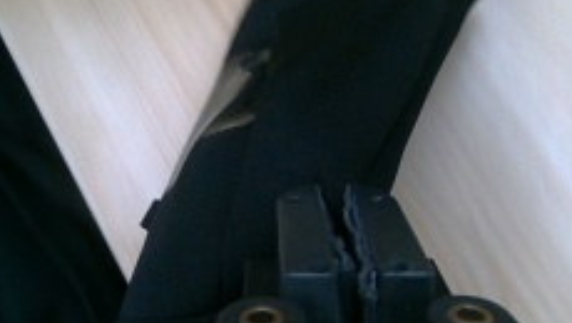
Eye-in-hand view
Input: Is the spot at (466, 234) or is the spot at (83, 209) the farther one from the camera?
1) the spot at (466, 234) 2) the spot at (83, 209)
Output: 2)
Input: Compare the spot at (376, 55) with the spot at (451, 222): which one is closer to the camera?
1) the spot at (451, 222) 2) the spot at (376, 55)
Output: 2)
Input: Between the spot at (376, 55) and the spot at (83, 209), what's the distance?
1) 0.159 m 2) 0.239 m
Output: 1)
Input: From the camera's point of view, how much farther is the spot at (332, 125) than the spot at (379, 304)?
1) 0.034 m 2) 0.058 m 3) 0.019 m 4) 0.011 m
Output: 2)
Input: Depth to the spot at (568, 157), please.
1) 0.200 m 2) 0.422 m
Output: 1)
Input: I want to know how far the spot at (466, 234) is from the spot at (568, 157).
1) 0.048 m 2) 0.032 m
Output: 1)
